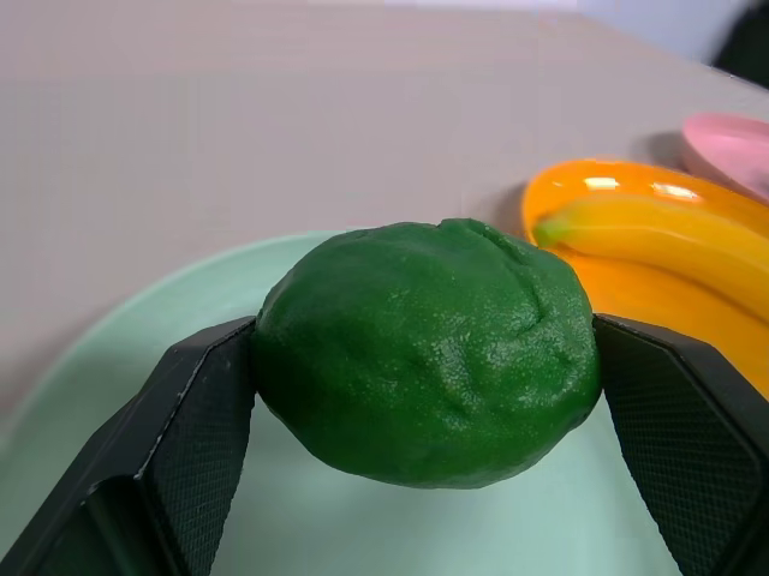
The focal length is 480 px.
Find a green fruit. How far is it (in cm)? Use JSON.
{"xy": [425, 353], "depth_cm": 7.4}
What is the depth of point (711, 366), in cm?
7.0
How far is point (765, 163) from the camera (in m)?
0.40
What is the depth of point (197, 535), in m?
0.07
